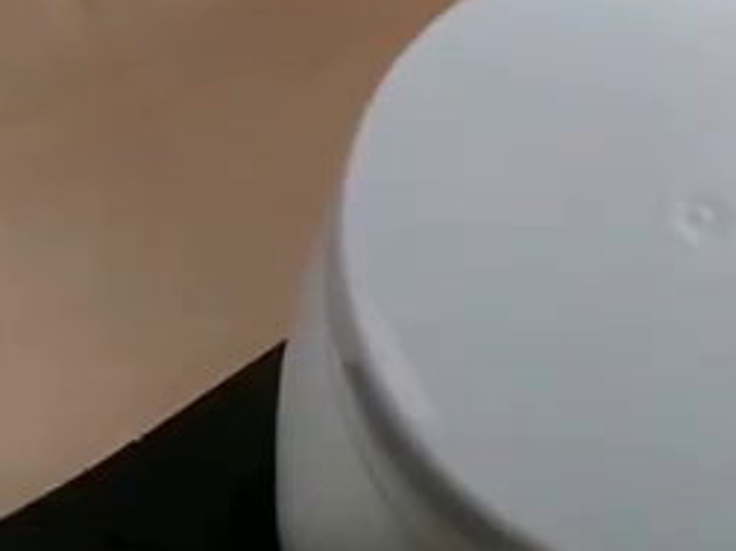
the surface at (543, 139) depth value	6.0 centimeters
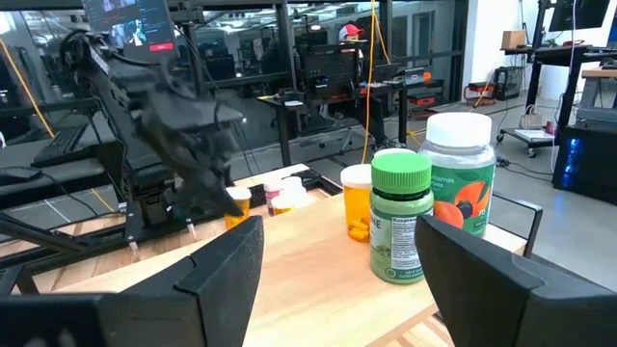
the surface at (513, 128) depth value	343.0 centimeters
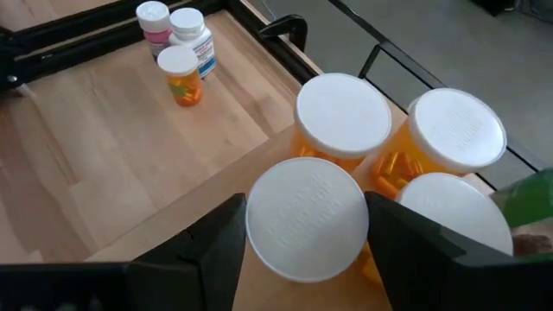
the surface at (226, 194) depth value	17.0 centimeters
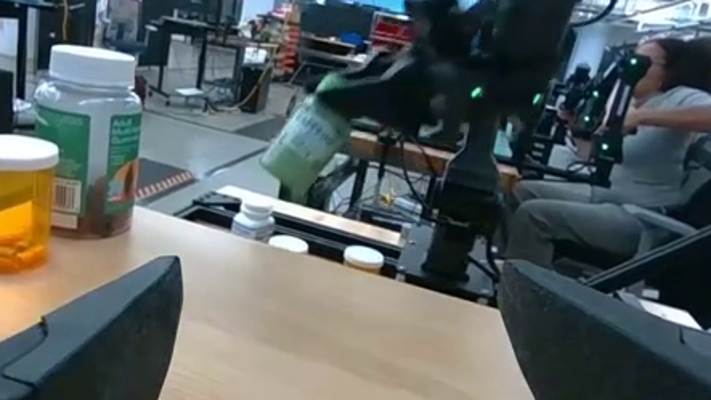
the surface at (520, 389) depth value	27.1 centimeters
